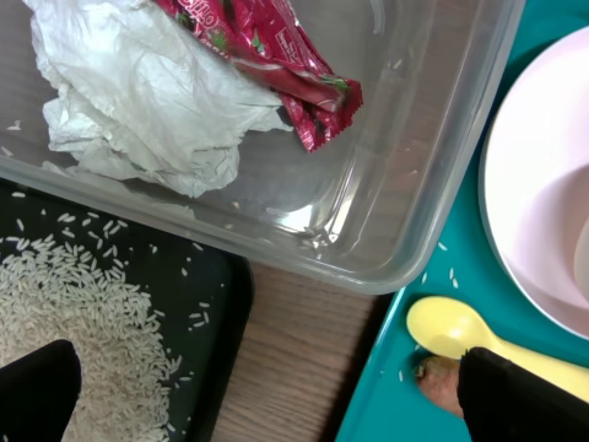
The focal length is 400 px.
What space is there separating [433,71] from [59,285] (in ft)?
0.800

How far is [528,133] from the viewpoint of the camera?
23.7cm

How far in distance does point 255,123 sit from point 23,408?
167 millimetres

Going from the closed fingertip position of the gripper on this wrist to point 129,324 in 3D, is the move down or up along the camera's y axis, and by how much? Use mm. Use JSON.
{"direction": "down", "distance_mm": 23}

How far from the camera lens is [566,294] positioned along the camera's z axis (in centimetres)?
24.4

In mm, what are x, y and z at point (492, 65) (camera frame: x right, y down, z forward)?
(63, -50, 131)

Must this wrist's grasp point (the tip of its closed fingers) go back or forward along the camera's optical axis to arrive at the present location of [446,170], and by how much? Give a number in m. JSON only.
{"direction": "forward", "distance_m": 0.042}

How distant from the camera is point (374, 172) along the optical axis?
232mm

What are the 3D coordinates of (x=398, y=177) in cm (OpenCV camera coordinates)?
(5.9, -2.5, 23.3)

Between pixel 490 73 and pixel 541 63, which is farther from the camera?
pixel 541 63

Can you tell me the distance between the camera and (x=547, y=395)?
0.234 feet

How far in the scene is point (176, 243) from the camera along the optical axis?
0.718 feet

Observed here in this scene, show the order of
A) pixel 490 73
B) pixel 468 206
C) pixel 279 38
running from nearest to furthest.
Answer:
pixel 490 73
pixel 279 38
pixel 468 206

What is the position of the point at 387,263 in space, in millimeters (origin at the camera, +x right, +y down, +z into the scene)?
(31, 14, 138)

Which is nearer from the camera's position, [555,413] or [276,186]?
[555,413]

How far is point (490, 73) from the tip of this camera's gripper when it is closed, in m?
0.113

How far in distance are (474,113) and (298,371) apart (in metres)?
0.168

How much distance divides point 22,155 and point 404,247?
0.197m

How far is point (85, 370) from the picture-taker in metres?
0.209

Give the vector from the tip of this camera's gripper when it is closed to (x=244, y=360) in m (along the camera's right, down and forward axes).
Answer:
(-0.022, 0.046, 0.133)

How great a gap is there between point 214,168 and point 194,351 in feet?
0.338

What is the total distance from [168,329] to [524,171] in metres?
0.226

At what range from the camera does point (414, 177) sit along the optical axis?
234 mm

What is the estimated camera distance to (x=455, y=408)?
8.50 inches

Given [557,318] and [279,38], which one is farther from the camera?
[557,318]

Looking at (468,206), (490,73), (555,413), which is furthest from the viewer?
(468,206)

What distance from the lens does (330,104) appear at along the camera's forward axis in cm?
20.7
